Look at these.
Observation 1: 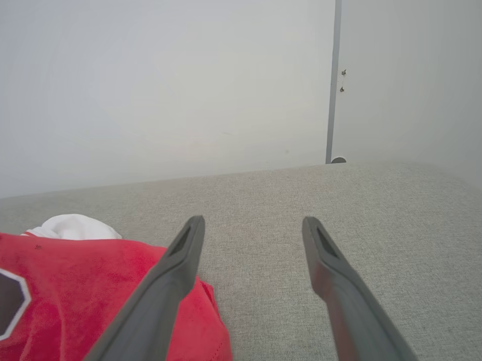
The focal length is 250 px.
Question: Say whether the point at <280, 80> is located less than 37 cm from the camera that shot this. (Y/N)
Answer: N

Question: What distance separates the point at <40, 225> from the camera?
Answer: It's roughly 35.5 cm from the lens.

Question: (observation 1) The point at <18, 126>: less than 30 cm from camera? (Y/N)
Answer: N

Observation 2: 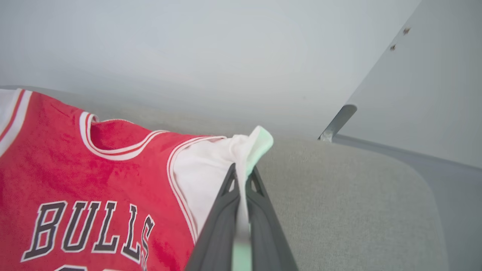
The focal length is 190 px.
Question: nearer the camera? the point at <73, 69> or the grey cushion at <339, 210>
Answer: The grey cushion at <339, 210>, by the look of it.

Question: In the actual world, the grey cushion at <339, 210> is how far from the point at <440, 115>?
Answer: That's roughly 47.5 cm.

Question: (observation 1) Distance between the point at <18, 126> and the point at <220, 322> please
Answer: approx 68.7 cm

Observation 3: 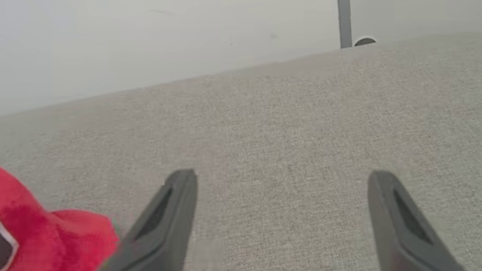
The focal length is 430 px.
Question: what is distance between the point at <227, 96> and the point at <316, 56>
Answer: Around 11.1 cm.

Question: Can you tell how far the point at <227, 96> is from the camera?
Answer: About 39.7 cm.

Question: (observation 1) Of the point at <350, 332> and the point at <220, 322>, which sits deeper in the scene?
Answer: Looks like the point at <220, 322>.

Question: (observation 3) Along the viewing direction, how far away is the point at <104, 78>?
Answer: 65.2 cm.

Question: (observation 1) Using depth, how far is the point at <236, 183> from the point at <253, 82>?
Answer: Looks like 26.7 cm.

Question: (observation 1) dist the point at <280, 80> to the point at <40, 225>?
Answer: My estimate is 49.9 cm.

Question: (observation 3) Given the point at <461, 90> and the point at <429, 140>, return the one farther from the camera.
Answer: The point at <461, 90> lies farther out.

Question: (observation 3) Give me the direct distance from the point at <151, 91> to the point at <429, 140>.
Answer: They're about 26.6 cm apart.

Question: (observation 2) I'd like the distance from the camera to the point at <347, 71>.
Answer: Maybe 39.5 cm.

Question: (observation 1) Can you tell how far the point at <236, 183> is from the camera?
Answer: It's roughly 39.4 cm from the lens.

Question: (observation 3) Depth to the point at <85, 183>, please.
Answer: About 32.2 cm.

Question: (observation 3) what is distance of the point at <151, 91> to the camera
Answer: Maybe 44.1 cm.

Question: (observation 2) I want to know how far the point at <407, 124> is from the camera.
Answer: It's 56.2 cm away.

